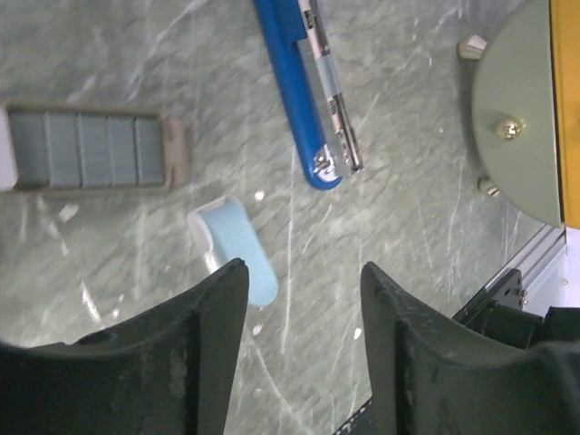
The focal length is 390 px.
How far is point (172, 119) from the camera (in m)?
0.225
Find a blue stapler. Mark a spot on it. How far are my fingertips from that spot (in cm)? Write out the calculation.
Where the fingertips would meet: at (302, 266), depth ≈ 14.9 cm
Blue stapler: at (289, 17), depth ≈ 23.8 cm
Forward = object depth − fingertip depth = 23.8 − 14.9 = 8.9 cm
Right of the fingertips ≈ -1.2 cm
Down from the fingertips ≈ -14.1 cm
Total distance = √(forward² + right² + down²) = √(8.9² + (-1.2)² + (-14.1)²) = 16.7 cm
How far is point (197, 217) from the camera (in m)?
0.221
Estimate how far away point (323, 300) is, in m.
0.317
